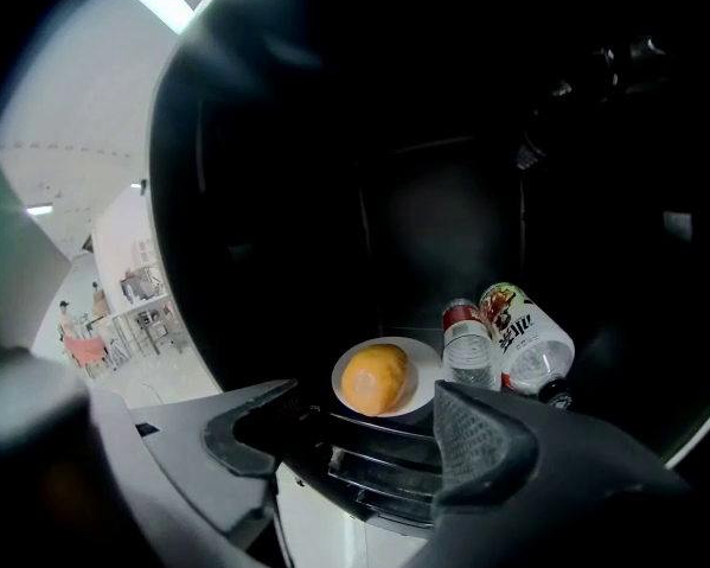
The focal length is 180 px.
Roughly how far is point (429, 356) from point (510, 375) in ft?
0.385

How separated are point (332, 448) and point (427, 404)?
0.586 feet

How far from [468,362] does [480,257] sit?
0.195 metres

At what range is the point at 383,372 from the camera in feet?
0.542

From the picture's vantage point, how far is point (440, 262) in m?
0.315

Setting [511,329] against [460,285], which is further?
[460,285]

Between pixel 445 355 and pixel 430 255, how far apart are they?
0.185 m

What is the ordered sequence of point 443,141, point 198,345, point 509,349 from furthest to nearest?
point 443,141 > point 509,349 > point 198,345

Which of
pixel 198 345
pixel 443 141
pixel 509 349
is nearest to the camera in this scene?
pixel 198 345

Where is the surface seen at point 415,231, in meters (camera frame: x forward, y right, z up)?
(0.317, 0.111, 0.098)

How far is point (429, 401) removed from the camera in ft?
0.562

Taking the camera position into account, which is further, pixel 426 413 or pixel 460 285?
pixel 460 285

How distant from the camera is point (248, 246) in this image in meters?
0.151

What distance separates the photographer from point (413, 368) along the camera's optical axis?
23.2 cm

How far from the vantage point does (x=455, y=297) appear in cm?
32.0

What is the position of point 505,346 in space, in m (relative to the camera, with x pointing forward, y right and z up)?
(0.158, 0.169, -0.069)

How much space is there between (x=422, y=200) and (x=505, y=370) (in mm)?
286

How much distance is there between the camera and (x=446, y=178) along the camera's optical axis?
26.4 cm

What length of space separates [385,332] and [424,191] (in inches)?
11.66

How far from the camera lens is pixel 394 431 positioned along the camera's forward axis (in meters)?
0.149

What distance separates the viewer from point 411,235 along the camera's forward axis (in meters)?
0.321

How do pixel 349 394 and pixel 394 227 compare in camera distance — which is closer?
pixel 349 394

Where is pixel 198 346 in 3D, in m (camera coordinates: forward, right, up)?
(0.112, -0.125, -0.048)
